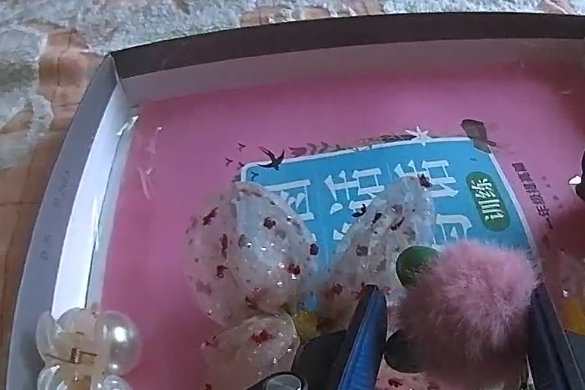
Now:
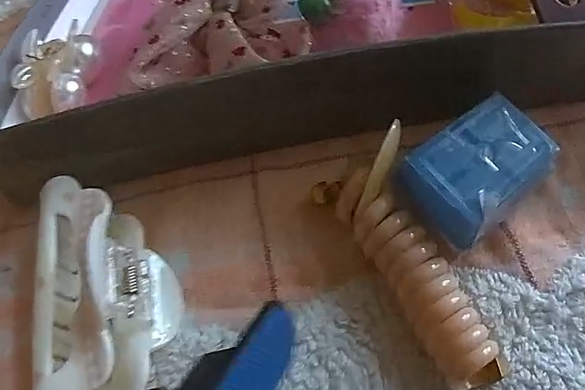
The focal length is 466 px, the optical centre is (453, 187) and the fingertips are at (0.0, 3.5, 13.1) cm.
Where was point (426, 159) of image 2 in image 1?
out of view
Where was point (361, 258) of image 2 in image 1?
out of view
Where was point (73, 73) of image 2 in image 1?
[113, 374]
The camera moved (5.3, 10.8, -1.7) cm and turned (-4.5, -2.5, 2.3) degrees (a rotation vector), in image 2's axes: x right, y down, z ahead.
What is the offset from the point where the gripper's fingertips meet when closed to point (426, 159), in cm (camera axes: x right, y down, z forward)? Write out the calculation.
In image 1: out of view, so can't triangulate
Depth ≈ 12.9 cm
Right of the camera = (x − centre x) × depth / focal length = (426 − 453) × 12.9 / 466 = -0.7 cm
Down from the camera = (y − centre y) × depth / focal length = (159 − 187) × 12.9 / 466 = -0.8 cm
Offset = (right, down, depth) − fingertips = (-0.7, -0.8, 12.9) − (0.0, 3.5, 13.1) = (-0.7, -4.3, -0.2) cm
Between the fingers? no
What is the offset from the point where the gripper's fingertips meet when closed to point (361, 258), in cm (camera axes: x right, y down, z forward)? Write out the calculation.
In image 1: out of view, so can't triangulate
Depth ≈ 13.5 cm
Right of the camera = (x − centre x) × depth / focal length = (361 − 453) × 13.5 / 466 = -2.7 cm
Down from the camera = (y − centre y) × depth / focal length = (258 − 187) × 13.5 / 466 = 2.1 cm
Offset = (right, down, depth) − fingertips = (-2.7, 2.1, 13.5) − (0.0, 3.5, 13.1) = (-2.7, -1.4, 0.4) cm
Between the fingers? maybe
